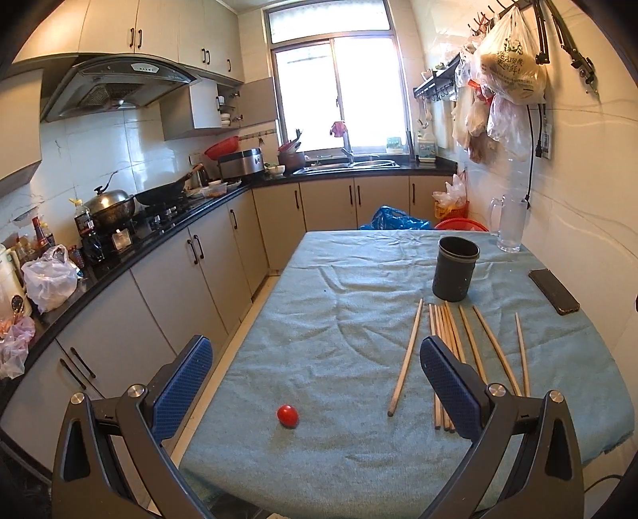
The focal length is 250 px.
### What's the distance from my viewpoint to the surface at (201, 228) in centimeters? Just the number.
113.0

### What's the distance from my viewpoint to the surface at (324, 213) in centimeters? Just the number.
166.9

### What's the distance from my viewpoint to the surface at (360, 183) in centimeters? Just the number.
152.4

